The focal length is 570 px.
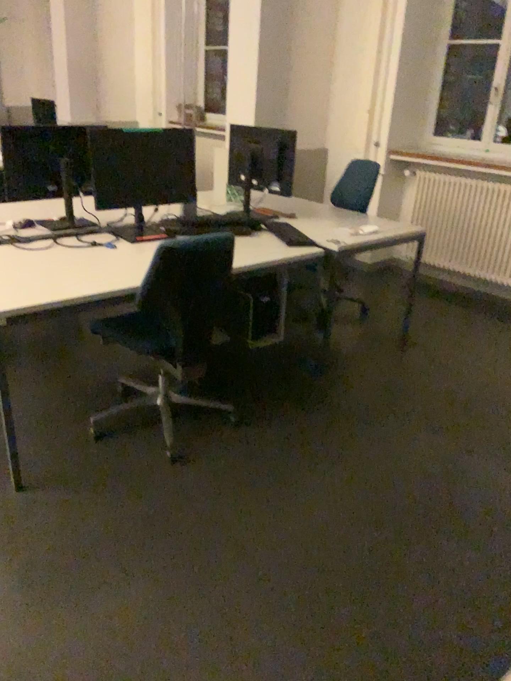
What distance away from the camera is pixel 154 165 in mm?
2746

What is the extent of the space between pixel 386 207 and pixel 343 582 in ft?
12.0

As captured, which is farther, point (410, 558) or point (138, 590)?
point (410, 558)

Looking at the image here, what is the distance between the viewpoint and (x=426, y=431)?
8.83 feet

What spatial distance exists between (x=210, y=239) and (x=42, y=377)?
1348 mm

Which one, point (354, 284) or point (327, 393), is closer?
point (327, 393)

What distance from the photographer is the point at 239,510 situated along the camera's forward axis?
6.95ft

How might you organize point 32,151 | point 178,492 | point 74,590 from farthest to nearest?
point 32,151, point 178,492, point 74,590

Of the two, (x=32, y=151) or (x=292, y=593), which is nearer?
(x=292, y=593)

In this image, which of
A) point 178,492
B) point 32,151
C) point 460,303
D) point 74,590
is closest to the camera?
point 74,590

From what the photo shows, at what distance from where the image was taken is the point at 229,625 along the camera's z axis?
5.45 ft

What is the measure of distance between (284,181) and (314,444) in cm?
163

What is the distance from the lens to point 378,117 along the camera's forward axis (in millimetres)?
4629

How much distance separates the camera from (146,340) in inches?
96.4

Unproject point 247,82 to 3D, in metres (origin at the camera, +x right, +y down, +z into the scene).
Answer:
(-0.05, -1.95, 4.40)

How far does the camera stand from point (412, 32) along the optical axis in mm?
4391

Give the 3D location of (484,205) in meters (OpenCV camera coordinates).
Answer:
(1.76, -0.98, 4.33)

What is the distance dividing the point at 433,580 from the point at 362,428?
2.97 feet

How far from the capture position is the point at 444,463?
8.09 ft

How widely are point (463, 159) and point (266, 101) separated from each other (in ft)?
5.32

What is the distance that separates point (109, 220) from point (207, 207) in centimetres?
70

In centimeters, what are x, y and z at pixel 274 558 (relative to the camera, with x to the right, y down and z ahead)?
(7, 76, 191)

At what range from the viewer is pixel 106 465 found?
2322 mm
